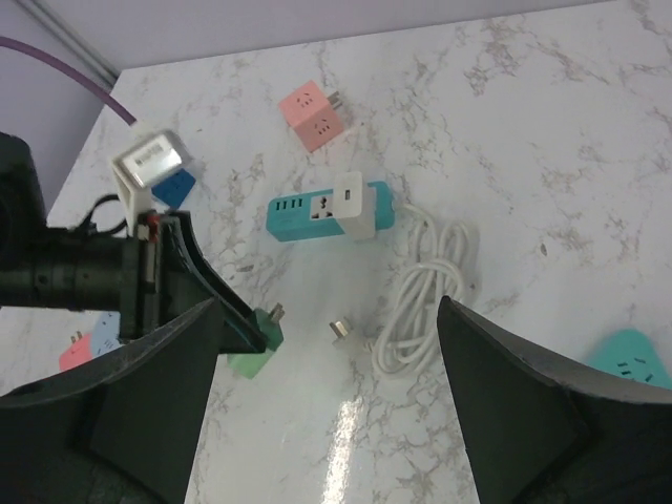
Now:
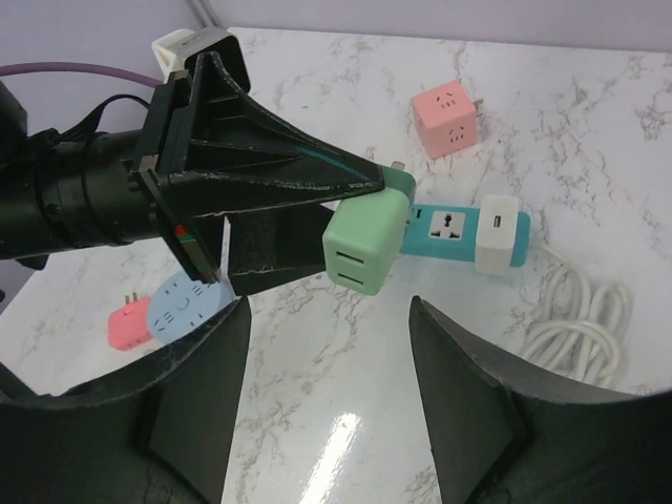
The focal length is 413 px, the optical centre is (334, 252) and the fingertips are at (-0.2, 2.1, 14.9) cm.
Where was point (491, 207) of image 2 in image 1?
[341, 183]
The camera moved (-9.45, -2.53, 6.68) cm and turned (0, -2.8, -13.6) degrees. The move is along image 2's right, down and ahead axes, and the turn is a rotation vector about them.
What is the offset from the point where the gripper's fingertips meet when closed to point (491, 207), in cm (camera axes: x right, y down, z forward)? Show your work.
Match in image 1: (341, 183)
Lens distortion: small
With the camera's turn undone = (341, 183) rotated by (0, 2.8, 13.6) degrees = (377, 189)
Shift in x = 377 - 491 = -114 px
Pixels from centre = 377 - 334 = 43 px
Depth = (focal length * move right - pixels from centre * move ahead) / shift = (413 * (-9.45) - 43 * 6.68) / (-114) = (-3902.85 - 287.24) / (-114) = -4190.09 / (-114) = 36.8 cm
Right of the camera ≈ 14.2 cm
Down from the camera ≈ -4.1 cm
From the fingertips = (right, down, depth) - fingertips = (14.2, -4.1, 36.8) - (-0.2, 2.1, 14.9) = (14.4, -6.2, 21.9) cm
Would the fingertips close on that exact spot? no
